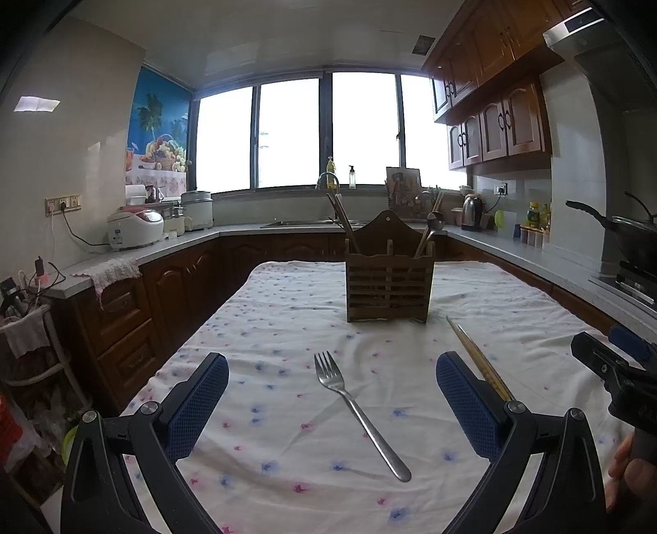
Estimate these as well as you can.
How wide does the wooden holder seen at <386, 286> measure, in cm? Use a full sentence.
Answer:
The width across the wooden holder seen at <386, 286> works out to 15.5 cm.
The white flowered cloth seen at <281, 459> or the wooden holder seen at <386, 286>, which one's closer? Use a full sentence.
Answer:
Between the wooden holder seen at <386, 286> and the white flowered cloth seen at <281, 459>, the one closer to the camera is the white flowered cloth.
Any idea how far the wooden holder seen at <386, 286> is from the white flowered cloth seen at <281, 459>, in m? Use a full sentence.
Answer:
Between the wooden holder seen at <386, 286> and the white flowered cloth seen at <281, 459>, the distance is 0.322 m.
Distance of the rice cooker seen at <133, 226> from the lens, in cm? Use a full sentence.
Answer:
Relative to the camera, the rice cooker seen at <133, 226> sits at a depth of 99.9 cm.
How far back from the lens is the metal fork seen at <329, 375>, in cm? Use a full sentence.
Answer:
From the lens, the metal fork seen at <329, 375> is about 30.5 cm away.
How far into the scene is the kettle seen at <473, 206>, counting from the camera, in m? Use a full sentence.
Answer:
Measured from the camera, the kettle seen at <473, 206> is 1.391 m away.
